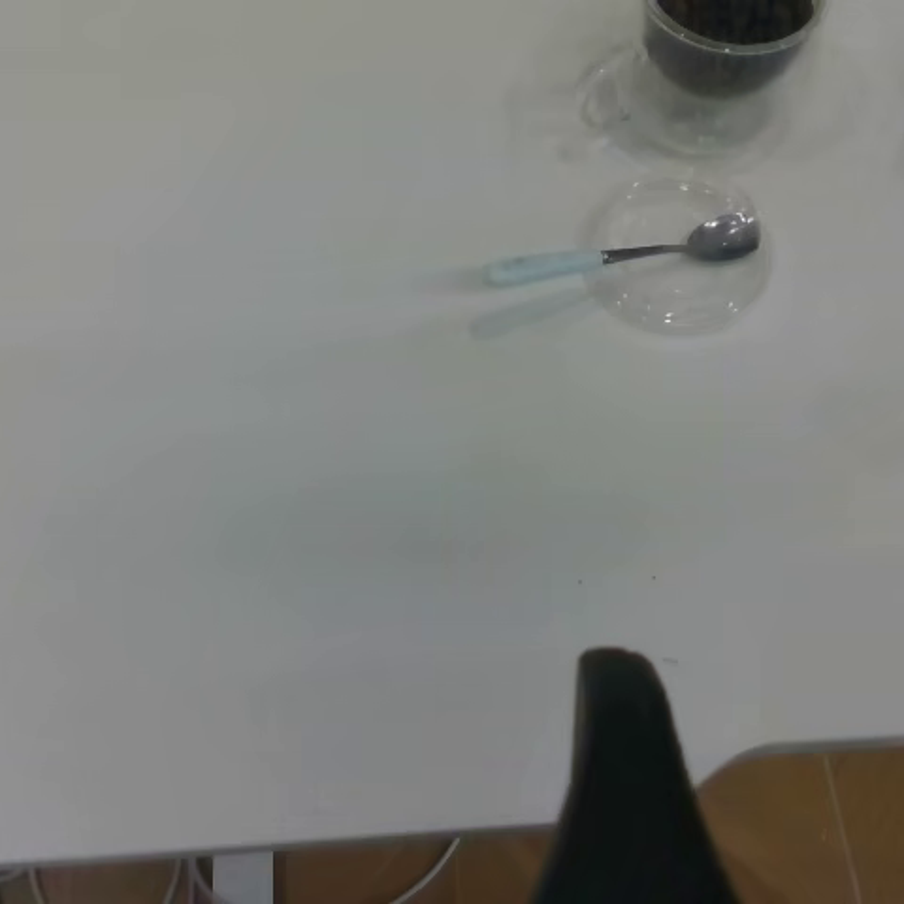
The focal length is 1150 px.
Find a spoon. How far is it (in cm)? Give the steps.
Position in the image: (729, 236)
Endpoints: (493, 285), (759, 230)
Apparent size = √((759 - 493)² + (285 - 230)²) = 272 px
Actual size ≈ 13.0 cm
Depth = focal length × actual size / apparent size = 1150 × 13.0 / 272 = 55.0 cm
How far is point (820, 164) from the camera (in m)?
0.577
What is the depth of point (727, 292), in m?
0.545
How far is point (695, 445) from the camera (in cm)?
51.1
